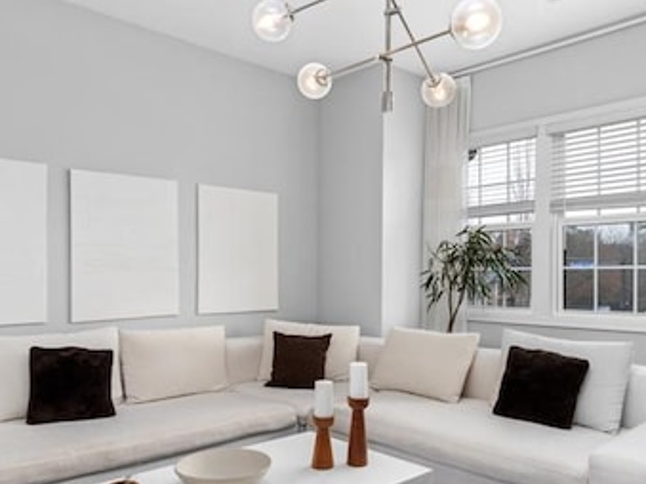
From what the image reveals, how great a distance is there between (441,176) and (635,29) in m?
1.71

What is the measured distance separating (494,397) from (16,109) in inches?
130

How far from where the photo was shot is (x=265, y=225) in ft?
15.8

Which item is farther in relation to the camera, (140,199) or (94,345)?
(140,199)

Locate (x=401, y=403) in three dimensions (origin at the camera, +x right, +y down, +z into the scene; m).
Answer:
(0.46, 0.95, 3.35)

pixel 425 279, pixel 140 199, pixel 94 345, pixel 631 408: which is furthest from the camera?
pixel 425 279

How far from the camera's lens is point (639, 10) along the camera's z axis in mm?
3757

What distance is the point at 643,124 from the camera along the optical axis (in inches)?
154

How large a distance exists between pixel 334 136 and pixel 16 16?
2.45 metres

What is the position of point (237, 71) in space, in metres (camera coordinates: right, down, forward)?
(-0.66, -1.31, 4.71)

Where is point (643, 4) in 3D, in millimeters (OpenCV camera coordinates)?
(2002, -1469, 3685)

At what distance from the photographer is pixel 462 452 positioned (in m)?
2.66

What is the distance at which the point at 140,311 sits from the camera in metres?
4.06

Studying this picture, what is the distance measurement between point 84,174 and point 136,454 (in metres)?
1.87

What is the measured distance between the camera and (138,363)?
11.9ft

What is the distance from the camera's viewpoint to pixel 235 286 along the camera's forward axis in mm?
4588

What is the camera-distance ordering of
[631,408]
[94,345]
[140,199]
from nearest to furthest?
1. [631,408]
2. [94,345]
3. [140,199]

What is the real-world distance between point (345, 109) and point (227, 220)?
1.40 metres

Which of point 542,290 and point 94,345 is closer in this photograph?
point 94,345

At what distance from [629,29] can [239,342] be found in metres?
3.42

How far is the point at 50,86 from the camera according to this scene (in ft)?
12.4

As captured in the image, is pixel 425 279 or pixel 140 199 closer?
pixel 140 199

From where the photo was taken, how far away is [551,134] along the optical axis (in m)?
4.40
